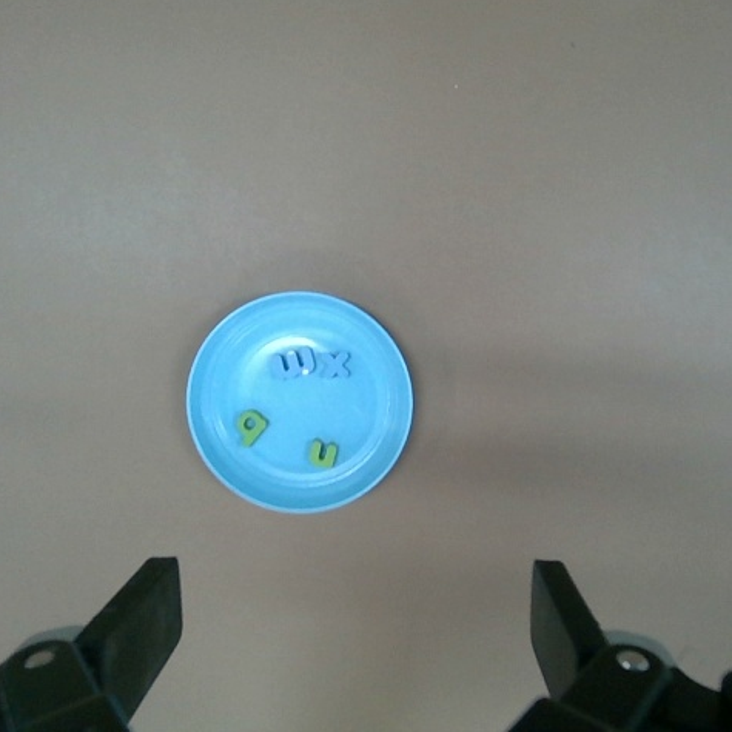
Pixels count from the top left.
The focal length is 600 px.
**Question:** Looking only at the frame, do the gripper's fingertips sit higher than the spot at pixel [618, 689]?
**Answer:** Yes.

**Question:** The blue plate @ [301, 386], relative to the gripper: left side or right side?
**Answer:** Confirmed: left.

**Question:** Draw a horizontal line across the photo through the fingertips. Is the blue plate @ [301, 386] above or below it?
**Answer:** The blue plate @ [301, 386] appears above the fingertips in the photo.

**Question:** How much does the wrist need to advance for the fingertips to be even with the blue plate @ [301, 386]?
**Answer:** I'd say 38.6 cm.

